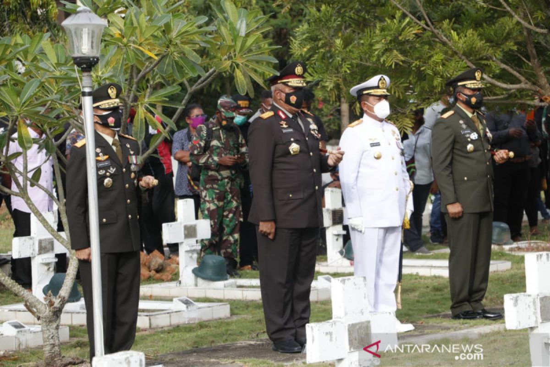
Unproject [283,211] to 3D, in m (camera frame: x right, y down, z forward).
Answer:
(0.07, 0.23, 14.14)

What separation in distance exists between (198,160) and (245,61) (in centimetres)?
859

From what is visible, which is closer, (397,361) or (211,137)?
(397,361)

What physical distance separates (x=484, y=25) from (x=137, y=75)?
3351mm

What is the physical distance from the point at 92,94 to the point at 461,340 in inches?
149

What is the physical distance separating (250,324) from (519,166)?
11473mm

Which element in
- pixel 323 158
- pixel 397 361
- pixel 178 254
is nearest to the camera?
pixel 397 361

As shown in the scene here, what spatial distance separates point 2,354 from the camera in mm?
14457

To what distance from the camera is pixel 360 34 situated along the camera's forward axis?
17117 mm

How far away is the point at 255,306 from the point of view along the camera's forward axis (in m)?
18.7

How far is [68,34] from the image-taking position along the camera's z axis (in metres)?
11.9

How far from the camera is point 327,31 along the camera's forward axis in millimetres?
16953

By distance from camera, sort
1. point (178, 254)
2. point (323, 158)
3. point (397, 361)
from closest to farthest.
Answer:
point (397, 361)
point (323, 158)
point (178, 254)

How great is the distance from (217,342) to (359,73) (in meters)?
3.11

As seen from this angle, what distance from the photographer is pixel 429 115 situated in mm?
25764

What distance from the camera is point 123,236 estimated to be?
41.8ft

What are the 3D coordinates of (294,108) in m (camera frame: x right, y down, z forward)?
(0.16, -0.64, 14.41)

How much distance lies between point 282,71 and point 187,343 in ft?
8.70

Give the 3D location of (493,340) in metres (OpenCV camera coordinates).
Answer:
(1.77, 1.27, 13.79)

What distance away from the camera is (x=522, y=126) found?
27.0 meters

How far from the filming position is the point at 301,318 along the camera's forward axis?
14369mm

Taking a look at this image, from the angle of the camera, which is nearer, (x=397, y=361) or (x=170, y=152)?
(x=397, y=361)
